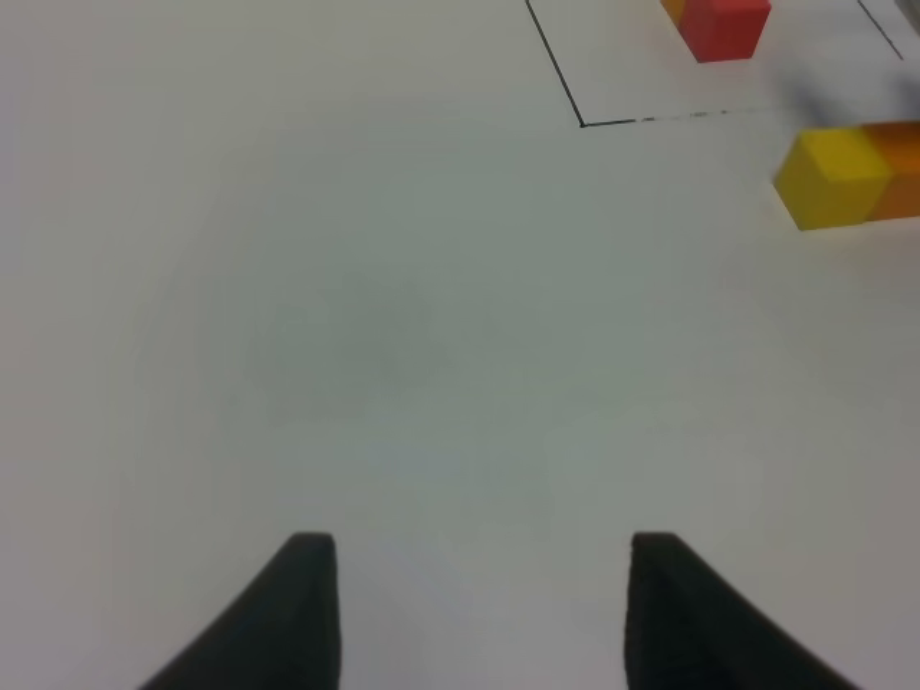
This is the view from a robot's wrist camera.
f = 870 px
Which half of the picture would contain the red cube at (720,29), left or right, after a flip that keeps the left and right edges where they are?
right
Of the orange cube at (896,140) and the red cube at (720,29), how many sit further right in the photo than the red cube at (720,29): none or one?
one
